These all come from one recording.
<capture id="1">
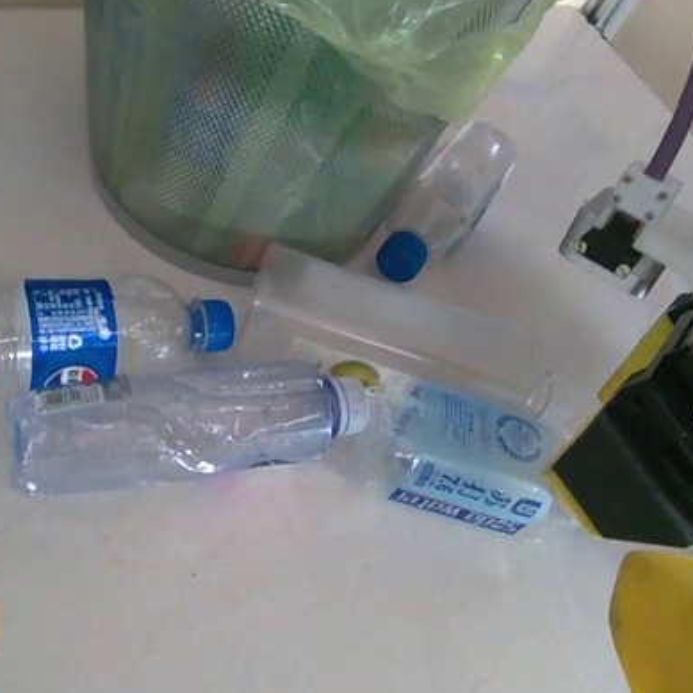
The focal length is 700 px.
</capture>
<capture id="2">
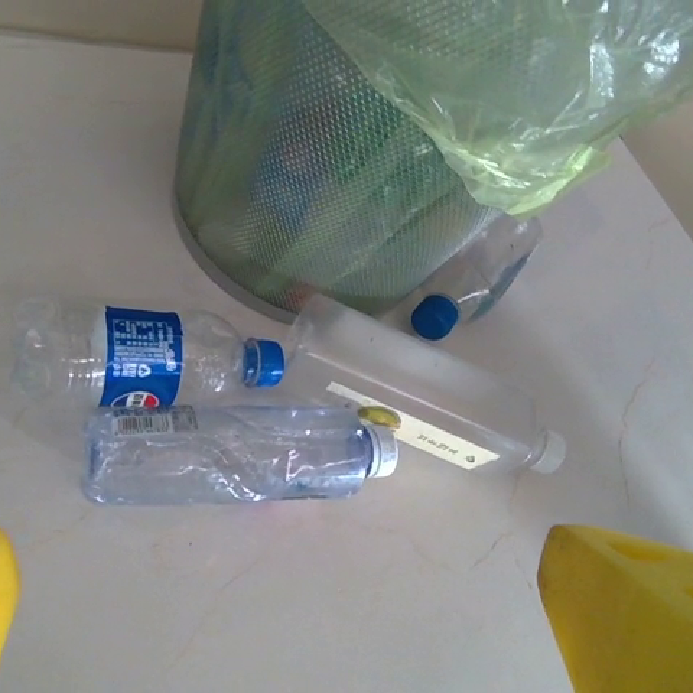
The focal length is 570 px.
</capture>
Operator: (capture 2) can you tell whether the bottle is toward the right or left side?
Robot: left
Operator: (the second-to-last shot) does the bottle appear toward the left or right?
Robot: left
